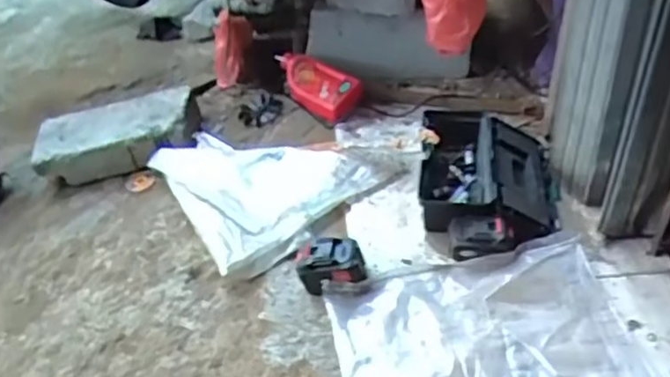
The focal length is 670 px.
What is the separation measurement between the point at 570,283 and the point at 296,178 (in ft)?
1.905

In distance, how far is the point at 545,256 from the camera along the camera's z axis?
4.005 ft

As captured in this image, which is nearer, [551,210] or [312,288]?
[312,288]

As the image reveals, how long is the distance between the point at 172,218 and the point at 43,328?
0.340 metres

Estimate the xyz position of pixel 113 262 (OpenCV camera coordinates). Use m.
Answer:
(-0.460, 0.152, 1.394)

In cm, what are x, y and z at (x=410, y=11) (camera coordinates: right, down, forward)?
(15.9, -37.3, 141.4)

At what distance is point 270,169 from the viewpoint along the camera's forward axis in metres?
1.448

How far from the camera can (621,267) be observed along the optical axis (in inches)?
48.39

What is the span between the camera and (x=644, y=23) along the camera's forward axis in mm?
1185

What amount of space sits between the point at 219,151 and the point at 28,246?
0.466 metres

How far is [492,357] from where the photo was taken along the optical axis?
108.2 cm

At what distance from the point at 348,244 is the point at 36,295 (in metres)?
0.687

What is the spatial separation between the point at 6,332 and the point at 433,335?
85.1cm

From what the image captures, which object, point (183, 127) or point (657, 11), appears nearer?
point (657, 11)

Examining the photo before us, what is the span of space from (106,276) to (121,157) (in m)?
0.318

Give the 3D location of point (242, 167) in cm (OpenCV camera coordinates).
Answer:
(-20.2, -4.5, 147.2)

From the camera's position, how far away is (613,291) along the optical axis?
1193 mm

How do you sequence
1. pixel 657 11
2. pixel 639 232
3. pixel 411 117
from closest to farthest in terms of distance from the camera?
pixel 657 11 → pixel 639 232 → pixel 411 117

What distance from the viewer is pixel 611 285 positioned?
1.202 meters

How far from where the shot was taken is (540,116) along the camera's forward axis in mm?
1547

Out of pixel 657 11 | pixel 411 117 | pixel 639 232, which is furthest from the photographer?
pixel 411 117

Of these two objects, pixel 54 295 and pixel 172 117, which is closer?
pixel 54 295

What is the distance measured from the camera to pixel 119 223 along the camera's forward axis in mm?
1465
